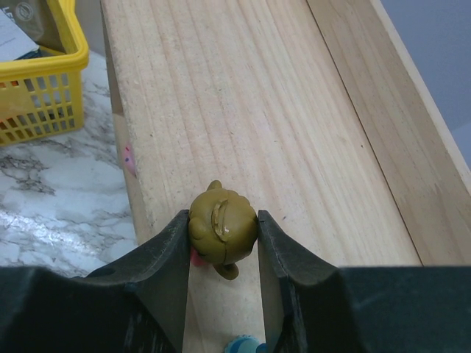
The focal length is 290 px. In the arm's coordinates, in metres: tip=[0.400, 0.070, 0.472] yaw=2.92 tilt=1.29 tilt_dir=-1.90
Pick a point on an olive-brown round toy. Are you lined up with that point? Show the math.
Olive-brown round toy: at (223, 229)
Going straight down, the gripper lands at: (225, 216)
Gap right in the image ≈ -0.007 m
Gap up in the image ≈ -0.011 m
Image right, in the arm's axes = (cos(yaw), sin(yaw)) = (cos(2.92), sin(2.92)) = (-0.976, 0.220)
Image up, in the arm's axes = (-sin(yaw), cos(yaw)) = (-0.220, -0.976)
Move = gap right × image right + gap up × image up = -0.007 × (-0.976, 0.220) + (-0.011) × (-0.220, -0.976) = (0.009, 0.009) m
Goal = tip + move = (0.400, 0.070) + (0.009, 0.009) = (0.409, 0.079) m
Length of the move = √(0.009² + 0.009²) = 0.013 m
Lined up (within 0.02 m)? 0.013 < 0.02, so yes
